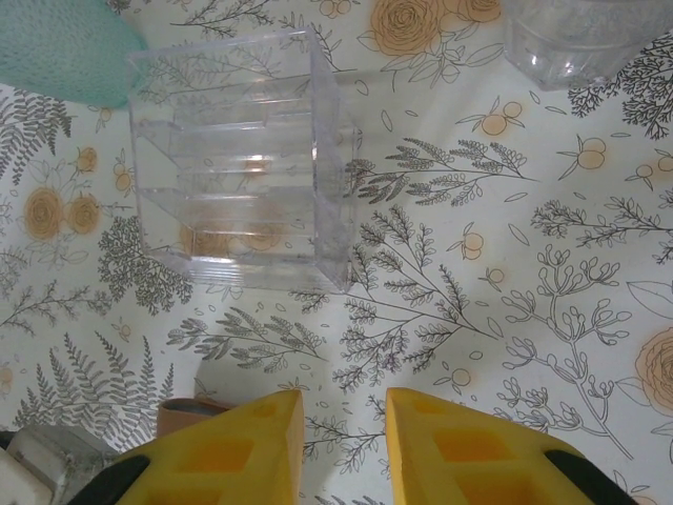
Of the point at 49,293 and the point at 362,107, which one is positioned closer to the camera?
the point at 362,107

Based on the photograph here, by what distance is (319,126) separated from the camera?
18.2 centimetres

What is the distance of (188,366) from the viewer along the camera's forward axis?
0.263 metres

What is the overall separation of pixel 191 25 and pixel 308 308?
0.200 meters

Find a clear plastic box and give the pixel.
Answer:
[242, 168]

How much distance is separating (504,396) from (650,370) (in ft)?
0.212

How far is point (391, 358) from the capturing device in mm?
222

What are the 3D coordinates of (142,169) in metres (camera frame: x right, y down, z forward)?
(-0.104, -0.043, 0.215)

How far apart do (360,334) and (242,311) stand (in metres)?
0.075

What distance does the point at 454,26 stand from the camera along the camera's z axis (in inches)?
8.44

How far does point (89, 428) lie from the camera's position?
0.289 m

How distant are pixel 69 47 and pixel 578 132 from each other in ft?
0.878

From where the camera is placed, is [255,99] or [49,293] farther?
[49,293]

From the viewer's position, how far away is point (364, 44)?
230 mm

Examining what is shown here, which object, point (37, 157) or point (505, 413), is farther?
point (37, 157)

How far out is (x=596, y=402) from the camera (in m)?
0.191

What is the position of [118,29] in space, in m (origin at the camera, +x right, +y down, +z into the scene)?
(-0.136, -0.137, 0.250)

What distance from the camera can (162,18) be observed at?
0.902 ft
